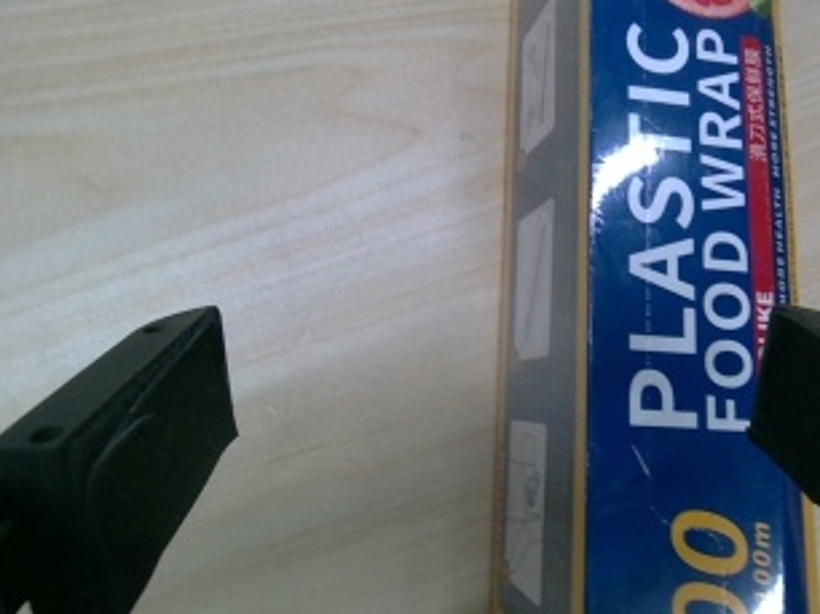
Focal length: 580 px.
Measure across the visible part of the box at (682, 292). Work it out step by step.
Actual size ≈ 6.6 cm
Edges: (507, 292), (791, 292)
Apparent size = 791 - 507 = 284 px
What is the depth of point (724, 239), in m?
0.12
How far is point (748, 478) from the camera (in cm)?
10.9
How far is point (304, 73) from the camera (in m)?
0.16
